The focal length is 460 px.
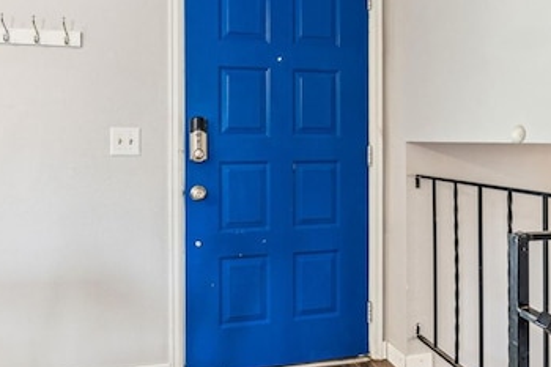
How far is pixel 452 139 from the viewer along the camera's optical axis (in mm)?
1912

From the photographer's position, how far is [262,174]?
2277mm

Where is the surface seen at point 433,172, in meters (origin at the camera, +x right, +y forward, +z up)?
(0.78, 2.28, 0.06)

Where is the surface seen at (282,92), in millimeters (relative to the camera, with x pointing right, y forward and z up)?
(36, 2252, 453)

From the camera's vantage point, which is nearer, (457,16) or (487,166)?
(457,16)

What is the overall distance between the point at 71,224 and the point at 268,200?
909mm

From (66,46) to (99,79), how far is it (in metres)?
0.20

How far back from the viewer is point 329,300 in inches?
94.7

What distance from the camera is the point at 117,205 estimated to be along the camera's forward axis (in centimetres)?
215

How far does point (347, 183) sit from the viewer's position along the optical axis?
2377 millimetres

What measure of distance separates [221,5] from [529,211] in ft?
6.10

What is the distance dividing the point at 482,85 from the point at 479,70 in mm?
63

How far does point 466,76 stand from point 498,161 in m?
0.70

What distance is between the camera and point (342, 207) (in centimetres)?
238

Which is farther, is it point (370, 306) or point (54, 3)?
point (370, 306)

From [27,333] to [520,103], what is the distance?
2.21 m

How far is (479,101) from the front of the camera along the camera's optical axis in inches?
68.1

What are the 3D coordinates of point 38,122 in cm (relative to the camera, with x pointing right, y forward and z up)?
(-105, 205, 28)

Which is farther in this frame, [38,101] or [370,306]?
[370,306]

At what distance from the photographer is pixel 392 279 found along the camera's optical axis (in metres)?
2.43

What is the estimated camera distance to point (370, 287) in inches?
96.4
